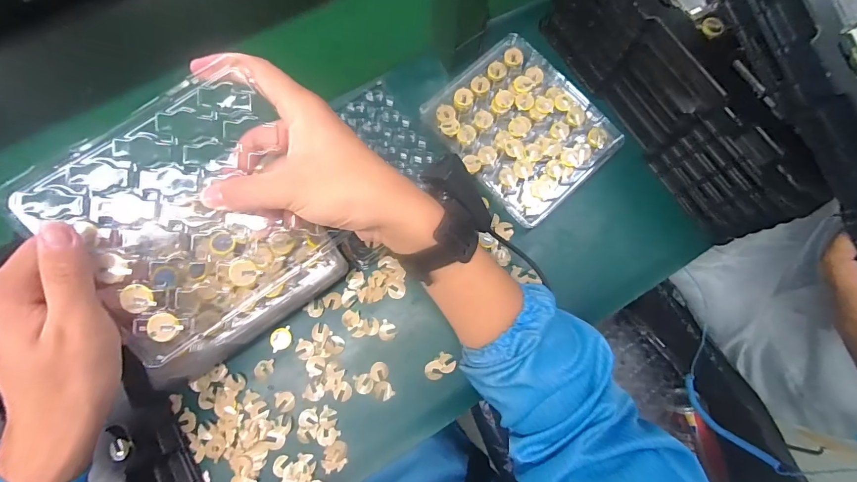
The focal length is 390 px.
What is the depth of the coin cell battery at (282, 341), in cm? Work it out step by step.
Edge pixels: (269, 343), (292, 335)
Real size ≈ 2.3 cm
Size in pixels = √((292 − 269)² + (343 − 335)²) = 24 px
Distance from the camera = focal length × real size ÷ size in pixels = 390 × 2.3 ÷ 24 = 37.4 cm
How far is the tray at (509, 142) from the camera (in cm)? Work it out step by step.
Edge pixels: (467, 68), (578, 186)
Real size ≈ 17.4 cm
Size in pixels = √((578 − 467)² + (186 − 68)²) = 162 px
Distance from the camera = focal length × real size ÷ size in pixels = 390 × 17.4 ÷ 162 = 41.9 cm
